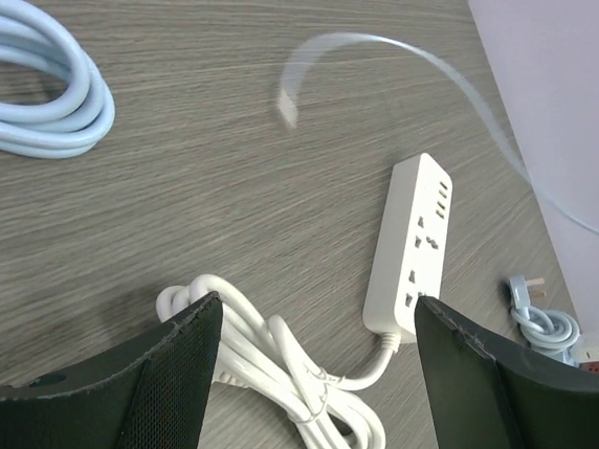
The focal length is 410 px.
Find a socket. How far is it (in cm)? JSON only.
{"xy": [407, 267], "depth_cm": 30.4}
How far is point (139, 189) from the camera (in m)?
0.211
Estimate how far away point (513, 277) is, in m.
0.463
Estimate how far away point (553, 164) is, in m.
0.627
